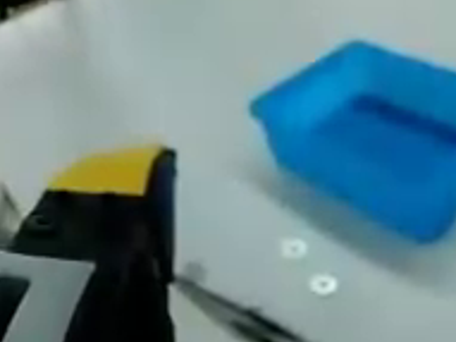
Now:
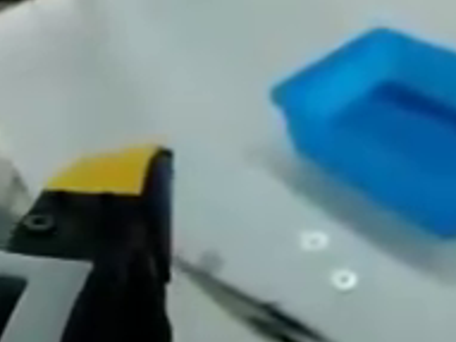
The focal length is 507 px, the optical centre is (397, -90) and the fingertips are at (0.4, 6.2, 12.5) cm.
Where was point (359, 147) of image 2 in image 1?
[337, 157]
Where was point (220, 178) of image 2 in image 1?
[203, 189]
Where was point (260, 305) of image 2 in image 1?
[243, 311]
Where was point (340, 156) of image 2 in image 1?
[319, 167]
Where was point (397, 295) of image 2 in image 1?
[376, 299]
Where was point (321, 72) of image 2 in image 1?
[297, 86]
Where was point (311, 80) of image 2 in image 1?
[288, 93]
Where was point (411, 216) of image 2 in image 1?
[388, 223]
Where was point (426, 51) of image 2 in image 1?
[400, 63]
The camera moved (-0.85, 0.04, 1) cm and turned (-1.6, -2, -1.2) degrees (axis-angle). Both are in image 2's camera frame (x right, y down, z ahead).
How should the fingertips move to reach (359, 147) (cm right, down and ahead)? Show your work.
Same point in image 1: (337, 157)
Lens distortion: too large to triangulate
Depth ≈ 28.5 cm
Right of the camera ≈ -2.3 cm
Down from the camera ≈ 14.4 cm
Offset = (right, down, depth) − fingertips = (-2.3, 14.4, 28.5) − (0.4, 6.2, 12.5) = (-2.7, 8.2, 16.0) cm
Is that point where the fingertips would close? no
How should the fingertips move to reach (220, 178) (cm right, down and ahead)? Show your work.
Same point in image 1: (203, 189)
Lens distortion: too large to triangulate
Depth ≈ 31.8 cm
Right of the camera ≈ -12.9 cm
Down from the camera ≈ 19.6 cm
Offset = (right, down, depth) − fingertips = (-12.9, 19.6, 31.8) − (0.4, 6.2, 12.5) = (-13.3, 13.4, 19.3) cm
Is that point where the fingertips would close? no
